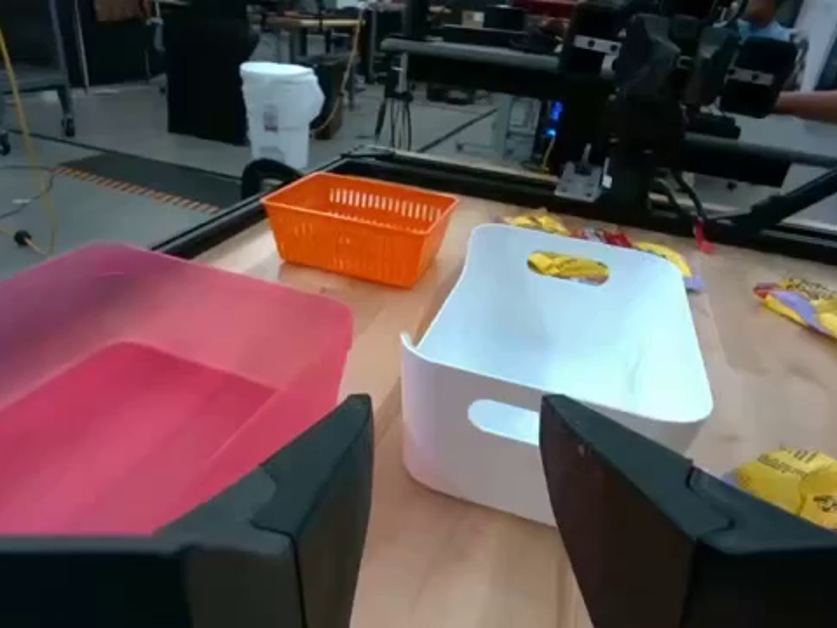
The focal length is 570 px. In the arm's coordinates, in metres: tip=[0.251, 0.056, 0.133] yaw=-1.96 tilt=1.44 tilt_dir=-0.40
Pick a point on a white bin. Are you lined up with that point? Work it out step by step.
White bin: pixel (532, 334)
Where the gripper would land if it went straight down: below the picture
Error right in the picture ≈ 0.094 m
Error up in the picture ≈ 0.282 m
Picture right, in the arm's axes = (cos(yaw), sin(yaw)) = (cos(-1.96), sin(-1.96)) = (-0.379, -0.925)
Picture up, in the arm's axes = (-sin(yaw), cos(yaw)) = (0.925, -0.379)
Move = error right × picture right + error up × picture up = 0.094 × (-0.379, -0.925) + 0.282 × (0.925, -0.379) = (0.225, -0.194) m
New position = tip + move = (0.251, 0.056) + (0.225, -0.194) = (0.476, -0.138) m
Length of the move = √(0.225² + (-0.194)²) = 0.297 m
Lined up (within 0.02 m)? 0.297 ≥ 0.02, so no
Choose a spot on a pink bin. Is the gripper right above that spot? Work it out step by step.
Pink bin: pixel (67, 403)
Where the gripper would land if it went straight down: below the picture
Error right in the picture ≈ -0.194 m
Error up in the picture ≈ 0.172 m
Picture right, in the arm's axes = (cos(yaw), sin(yaw)) = (cos(-1.96), sin(-1.96)) = (-0.379, -0.925)
Picture up, in the arm's axes = (-sin(yaw), cos(yaw)) = (0.925, -0.379)
Move = error right × picture right + error up × picture up = -0.194 × (-0.379, -0.925) + 0.172 × (0.925, -0.379) = (0.233, 0.114) m
New position = tip + move = (0.251, 0.056) + (0.233, 0.114) = (0.484, 0.170) m
Length of the move = √(0.233² + 0.114²) = 0.259 m
Lined up (within 0.02 m)? 0.259 ≥ 0.02, so no
